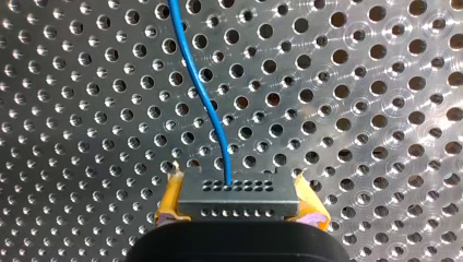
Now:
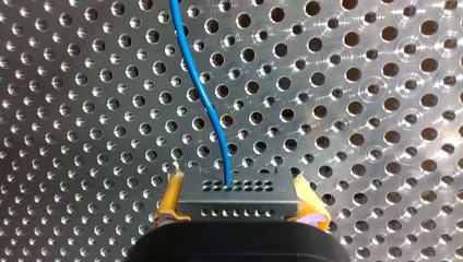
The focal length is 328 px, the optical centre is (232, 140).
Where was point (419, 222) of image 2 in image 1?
[406, 208]
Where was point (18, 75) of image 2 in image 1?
out of view
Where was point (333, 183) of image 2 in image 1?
[319, 169]
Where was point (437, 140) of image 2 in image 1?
[424, 124]
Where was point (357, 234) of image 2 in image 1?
[344, 220]
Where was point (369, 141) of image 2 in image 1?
[356, 125]
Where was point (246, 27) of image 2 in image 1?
out of view
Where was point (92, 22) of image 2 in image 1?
out of view
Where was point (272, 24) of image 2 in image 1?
out of view
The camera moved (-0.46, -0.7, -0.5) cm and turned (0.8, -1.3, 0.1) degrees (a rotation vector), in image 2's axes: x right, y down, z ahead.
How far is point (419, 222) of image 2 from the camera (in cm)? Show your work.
In image 1: (406, 208)
Lens distortion: small
With the camera's turn undone = (406, 208) rotated by (-0.8, 1.3, -0.1) degrees = (416, 213)
Parallax in y = 213 − 222 = -9 px, too small to triangulate
Estimated depth ≈ 21.1 cm
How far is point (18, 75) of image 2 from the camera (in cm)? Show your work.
In image 1: out of view, so can't triangulate
Estimated depth ≈ 24.4 cm
